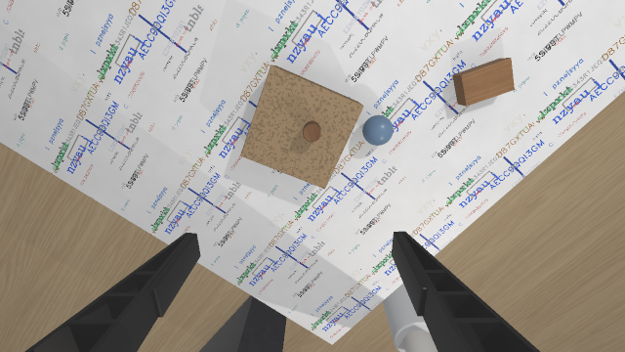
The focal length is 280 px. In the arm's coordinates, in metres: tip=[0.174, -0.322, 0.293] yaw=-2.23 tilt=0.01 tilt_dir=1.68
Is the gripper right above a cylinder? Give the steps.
Cylinder: at (312, 131)
Going straight down, the gripper lands at: (308, 139)
Error right in the image ~ 0.004 m
Error up in the image ~ 0.009 m
Image right, in the arm's axes = (cos(yaw), sin(yaw)) = (cos(-2.23), sin(-2.23)) = (-0.612, -0.790)
Image up, in the arm's axes = (-sin(yaw), cos(yaw)) = (0.790, -0.612)
Move = error right * image right + error up * image up = 0.004 * (-0.612, -0.790) + 0.009 * (0.790, -0.612) = (0.005, -0.009) m
New position = tip + move = (0.174, -0.322) + (0.005, -0.009) = (0.179, -0.331) m
Distance to move = sqrt(0.005**2 + (-0.009)**2) = 0.010 m
Lined up (within 0.02 m)? 0.010 < 0.02, so yes
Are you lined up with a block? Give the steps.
Block: at (483, 81)
Going straight down, the gripper lands at: (308, 139)
Error right in the image ~ 0.230 m
Error up in the image ~ 0.063 m
Image right, in the arm's axes = (cos(yaw), sin(yaw)) = (cos(-2.23), sin(-2.23)) = (-0.612, -0.790)
Image up, in the arm's axes = (-sin(yaw), cos(yaw)) = (0.790, -0.612)
Move = error right * image right + error up * image up = 0.230 * (-0.612, -0.790) + 0.063 * (0.790, -0.612) = (-0.091, -0.220) m
New position = tip + move = (0.174, -0.322) + (-0.091, -0.220) = (0.083, -0.542) m
Distance to move = sqrt((-0.091)**2 + (-0.220)**2) = 0.238 m
Lined up (within 0.02 m)? 0.238 >= 0.02, so no
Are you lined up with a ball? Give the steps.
Ball: at (378, 130)
Going straight down, the gripper lands at: (308, 139)
Error right in the image ~ 0.093 m
Error up in the image ~ 0.002 m
Image right, in the arm's axes = (cos(yaw), sin(yaw)) = (cos(-2.23), sin(-2.23)) = (-0.612, -0.790)
Image up, in the arm's axes = (-sin(yaw), cos(yaw)) = (0.790, -0.612)
Move = error right * image right + error up * image up = 0.093 * (-0.612, -0.790) + 0.002 * (0.790, -0.612) = (-0.055, -0.075) m
New position = tip + move = (0.174, -0.322) + (-0.055, -0.075) = (0.119, -0.397) m
Distance to move = sqrt((-0.055)**2 + (-0.075)**2) = 0.093 m
Lined up (within 0.02 m)? 0.093 >= 0.02, so no
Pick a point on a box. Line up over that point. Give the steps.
Box: at (287, 122)
Going straight down, the gripper lands at: (308, 139)
Error right in the image ~ -0.028 m
Error up in the image ~ 0.016 m
Image right, in the arm's axes = (cos(yaw), sin(yaw)) = (cos(-2.23), sin(-2.23)) = (-0.612, -0.790)
Image up, in the arm's axes = (-sin(yaw), cos(yaw)) = (0.790, -0.612)
Move = error right * image right + error up * image up = -0.028 * (-0.612, -0.790) + 0.016 * (0.790, -0.612) = (0.030, 0.012) m
New position = tip + move = (0.174, -0.322) + (0.030, 0.012) = (0.204, -0.310) m
Distance to move = sqrt(0.030**2 + 0.012**2) = 0.032 m
Lined up to begin with (within 0.02 m)? 0.032 >= 0.02, so no
